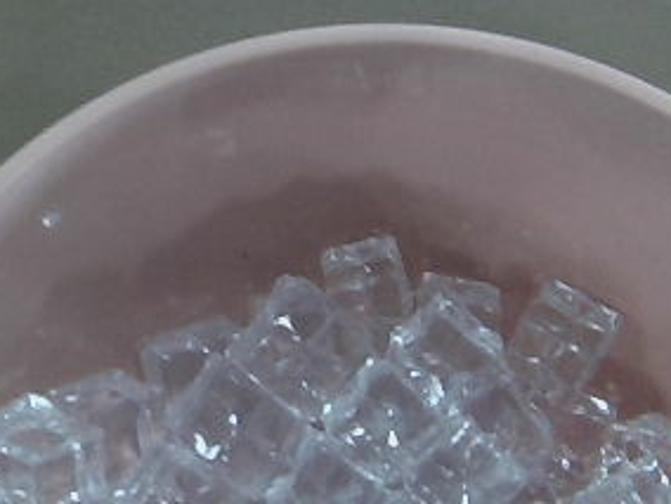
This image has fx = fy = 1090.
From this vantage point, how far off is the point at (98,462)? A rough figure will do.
About 24 cm
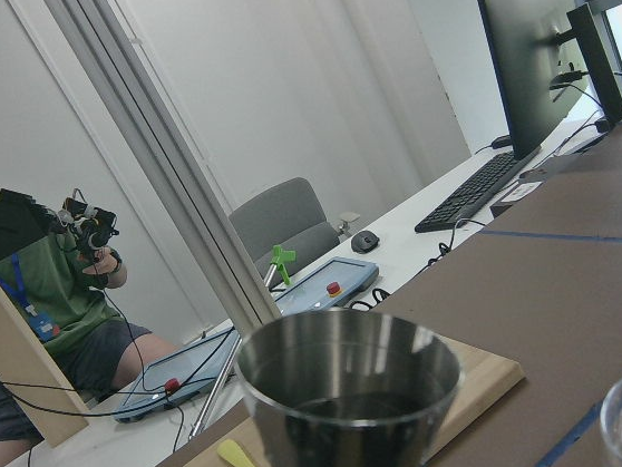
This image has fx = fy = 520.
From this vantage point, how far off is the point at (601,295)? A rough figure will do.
About 56 cm
